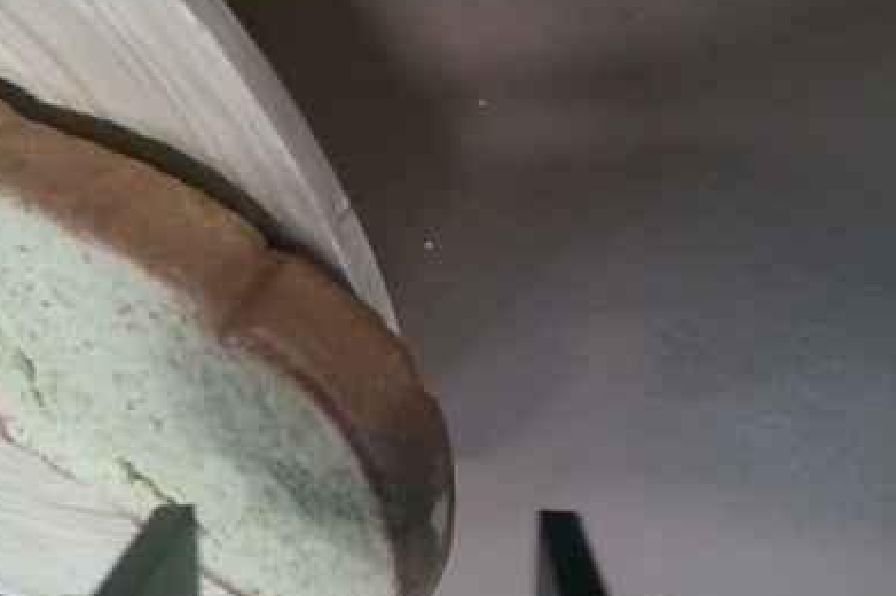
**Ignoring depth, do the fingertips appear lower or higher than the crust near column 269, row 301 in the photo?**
lower

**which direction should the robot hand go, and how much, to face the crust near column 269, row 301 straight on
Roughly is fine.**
15 millimeters to the left, 51 millimeters up

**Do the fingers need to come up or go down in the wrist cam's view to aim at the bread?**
up

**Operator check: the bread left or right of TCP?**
left

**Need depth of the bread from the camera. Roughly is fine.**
157 millimeters

